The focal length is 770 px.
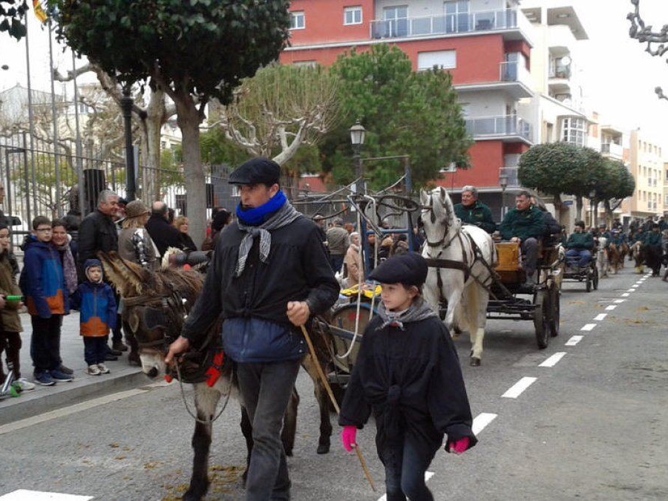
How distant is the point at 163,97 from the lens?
19.7m

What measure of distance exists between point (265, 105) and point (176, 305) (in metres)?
24.5

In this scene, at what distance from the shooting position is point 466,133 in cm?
3960

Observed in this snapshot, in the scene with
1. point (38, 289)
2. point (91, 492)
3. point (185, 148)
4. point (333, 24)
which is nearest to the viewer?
point (91, 492)

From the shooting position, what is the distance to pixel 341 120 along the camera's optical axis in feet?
113

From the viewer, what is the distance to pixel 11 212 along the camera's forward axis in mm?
11843

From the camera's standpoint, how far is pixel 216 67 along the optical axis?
440 inches

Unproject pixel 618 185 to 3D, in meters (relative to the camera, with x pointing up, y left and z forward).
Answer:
(4.22, -18.40, 49.59)

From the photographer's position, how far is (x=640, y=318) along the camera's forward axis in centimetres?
1439

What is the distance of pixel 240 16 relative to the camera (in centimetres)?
1024

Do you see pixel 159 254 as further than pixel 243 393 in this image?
Yes

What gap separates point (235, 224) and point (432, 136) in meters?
33.2

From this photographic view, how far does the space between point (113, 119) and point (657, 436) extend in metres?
31.6

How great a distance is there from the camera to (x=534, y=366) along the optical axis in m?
9.39

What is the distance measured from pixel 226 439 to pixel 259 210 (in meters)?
2.85

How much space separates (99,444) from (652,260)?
25.2 meters

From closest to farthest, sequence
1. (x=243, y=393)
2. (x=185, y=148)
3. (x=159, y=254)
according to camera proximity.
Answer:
(x=243, y=393) < (x=159, y=254) < (x=185, y=148)

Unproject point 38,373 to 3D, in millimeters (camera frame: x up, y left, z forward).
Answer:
(-1332, 3199, 8266)

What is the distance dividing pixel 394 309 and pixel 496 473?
85.5 inches

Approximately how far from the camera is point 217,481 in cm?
517

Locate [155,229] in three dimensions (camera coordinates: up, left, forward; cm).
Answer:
(28, 239, 1024)

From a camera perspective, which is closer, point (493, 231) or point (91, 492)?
point (91, 492)

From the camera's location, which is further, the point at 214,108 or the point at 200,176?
the point at 214,108
